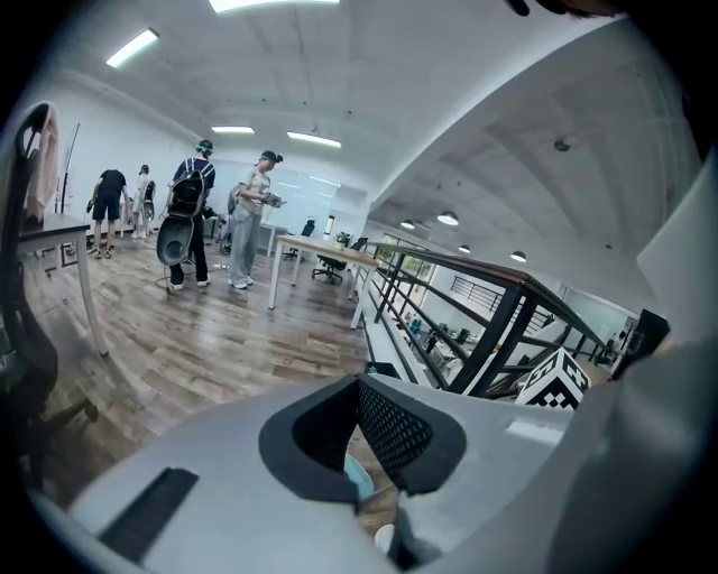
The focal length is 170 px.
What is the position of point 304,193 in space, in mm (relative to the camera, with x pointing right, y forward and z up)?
(-1465, 4203, 2616)

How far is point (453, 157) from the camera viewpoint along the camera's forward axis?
2.913 m

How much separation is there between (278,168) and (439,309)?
8.642m

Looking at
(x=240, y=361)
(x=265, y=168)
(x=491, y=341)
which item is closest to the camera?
(x=491, y=341)

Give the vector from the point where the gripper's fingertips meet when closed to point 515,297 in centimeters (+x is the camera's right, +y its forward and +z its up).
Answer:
(56.8, 37.8, 1.8)

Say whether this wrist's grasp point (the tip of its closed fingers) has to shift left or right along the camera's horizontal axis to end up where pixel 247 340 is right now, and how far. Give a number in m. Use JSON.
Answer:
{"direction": "left", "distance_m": 0.851}

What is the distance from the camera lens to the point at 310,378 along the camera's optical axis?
1.023 metres

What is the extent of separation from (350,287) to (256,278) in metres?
1.691

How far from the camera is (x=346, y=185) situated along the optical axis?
430.7 cm

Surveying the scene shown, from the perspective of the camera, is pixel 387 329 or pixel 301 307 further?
pixel 301 307

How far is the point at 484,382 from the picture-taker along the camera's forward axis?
62.0cm

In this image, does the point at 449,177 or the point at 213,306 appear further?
the point at 449,177

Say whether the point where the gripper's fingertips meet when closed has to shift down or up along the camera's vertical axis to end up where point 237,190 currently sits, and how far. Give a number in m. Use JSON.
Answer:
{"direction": "up", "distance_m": 1.153}

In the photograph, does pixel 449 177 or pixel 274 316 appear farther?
pixel 449 177

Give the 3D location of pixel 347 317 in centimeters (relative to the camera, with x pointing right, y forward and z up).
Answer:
(-13.0, 204.0, -36.4)

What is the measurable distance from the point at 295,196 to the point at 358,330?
4.172 meters

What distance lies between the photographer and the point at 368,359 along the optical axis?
140.2 centimetres

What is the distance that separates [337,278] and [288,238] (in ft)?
7.205

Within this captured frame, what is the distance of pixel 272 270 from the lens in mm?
2818

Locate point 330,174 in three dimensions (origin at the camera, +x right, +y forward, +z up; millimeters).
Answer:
(-759, 4151, 3159)

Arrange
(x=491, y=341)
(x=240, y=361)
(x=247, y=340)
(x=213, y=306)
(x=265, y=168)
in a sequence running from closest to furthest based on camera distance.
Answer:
1. (x=491, y=341)
2. (x=240, y=361)
3. (x=247, y=340)
4. (x=213, y=306)
5. (x=265, y=168)

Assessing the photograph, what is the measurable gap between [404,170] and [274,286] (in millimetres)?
2356

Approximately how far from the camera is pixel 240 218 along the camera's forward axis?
1.599 metres

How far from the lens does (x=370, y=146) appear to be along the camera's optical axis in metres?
3.579

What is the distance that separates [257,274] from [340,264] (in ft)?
4.997

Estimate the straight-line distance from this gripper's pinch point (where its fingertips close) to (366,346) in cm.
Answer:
154.8

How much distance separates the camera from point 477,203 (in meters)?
4.319
